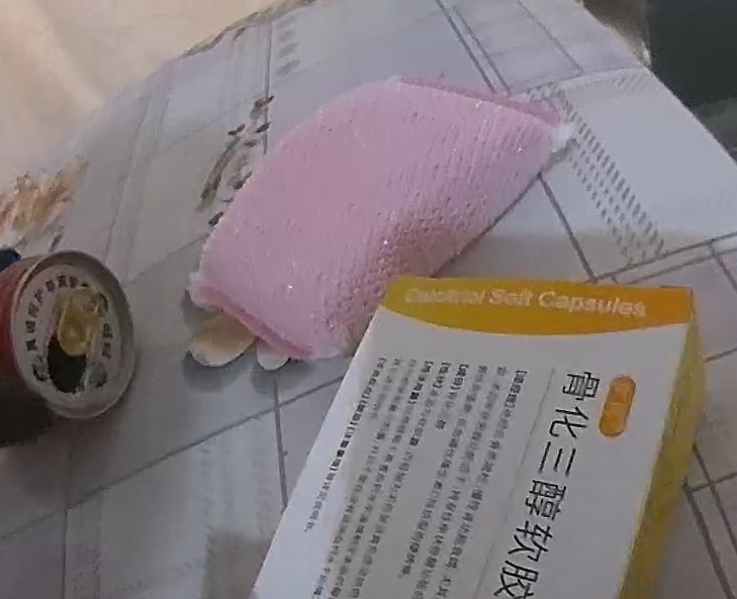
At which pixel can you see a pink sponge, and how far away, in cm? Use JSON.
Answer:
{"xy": [372, 219], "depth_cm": 16.4}

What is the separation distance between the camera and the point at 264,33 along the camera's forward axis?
0.375 metres

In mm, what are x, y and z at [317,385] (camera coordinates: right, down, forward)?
(-15, 24, 179)

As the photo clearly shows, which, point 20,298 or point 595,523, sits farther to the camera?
point 20,298

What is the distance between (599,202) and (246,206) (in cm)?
11.0

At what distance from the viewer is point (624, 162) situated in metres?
0.183

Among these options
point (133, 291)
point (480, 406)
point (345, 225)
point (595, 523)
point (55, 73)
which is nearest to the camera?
point (595, 523)

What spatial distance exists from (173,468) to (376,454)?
99 millimetres

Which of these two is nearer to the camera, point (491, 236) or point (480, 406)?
point (480, 406)

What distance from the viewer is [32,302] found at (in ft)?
0.609

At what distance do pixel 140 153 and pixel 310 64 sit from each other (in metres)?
0.115

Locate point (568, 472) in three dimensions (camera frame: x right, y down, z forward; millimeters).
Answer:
(33, 28, 95)

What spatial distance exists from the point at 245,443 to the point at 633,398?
11.9cm

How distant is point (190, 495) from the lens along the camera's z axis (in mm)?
177

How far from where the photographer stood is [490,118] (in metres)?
0.176

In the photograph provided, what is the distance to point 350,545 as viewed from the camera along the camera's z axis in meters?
0.107

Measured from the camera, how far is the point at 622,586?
8.0cm

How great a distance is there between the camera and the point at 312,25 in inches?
13.70
